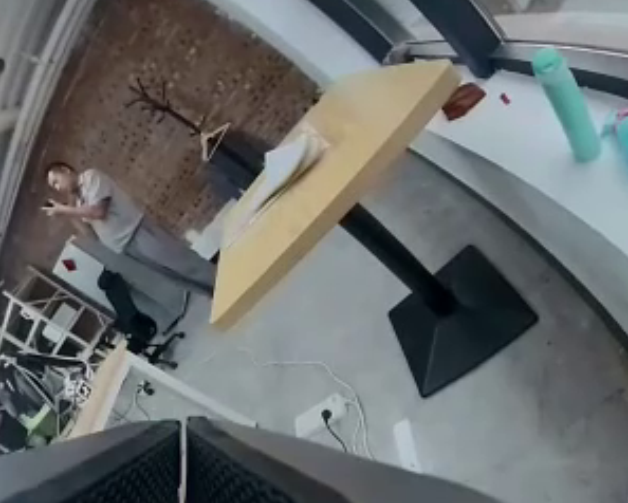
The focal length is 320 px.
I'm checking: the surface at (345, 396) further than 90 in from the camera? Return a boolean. false
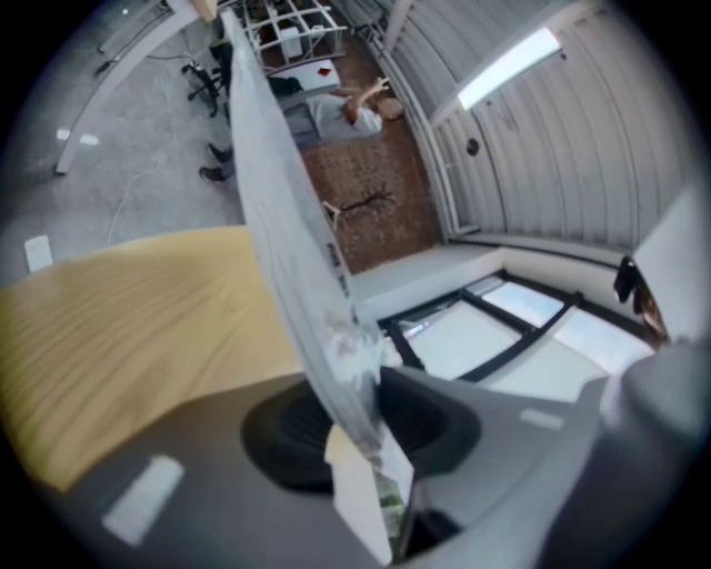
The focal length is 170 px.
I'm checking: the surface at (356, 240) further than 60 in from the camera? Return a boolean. true
